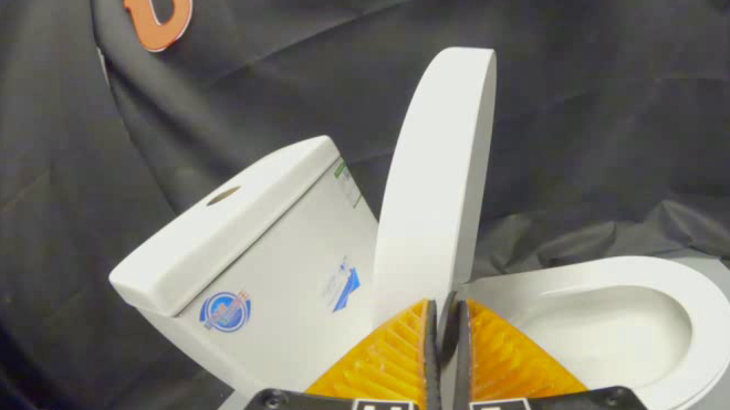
Q: How much distance separates the camera from the cistern located at (252,246)?
[a] 13.0 inches
[b] 24.1 inches
A: [a]
Q: How much distance separates the camera from pixel (235,188)?
[a] 23.1 inches
[b] 16.4 inches
A: [b]
Q: How much distance separates the camera from pixel (392,408)?
[a] 2.9 inches
[b] 4.9 inches
A: [a]
Q: How much distance separates the camera from pixel (597,212)?
[a] 35.6 inches
[b] 56.2 inches
A: [a]
Q: How much distance separates the camera from pixel (229,176)?
[a] 45.9 inches
[b] 13.8 inches
[c] 83.9 inches
[d] 25.1 inches
A: [a]
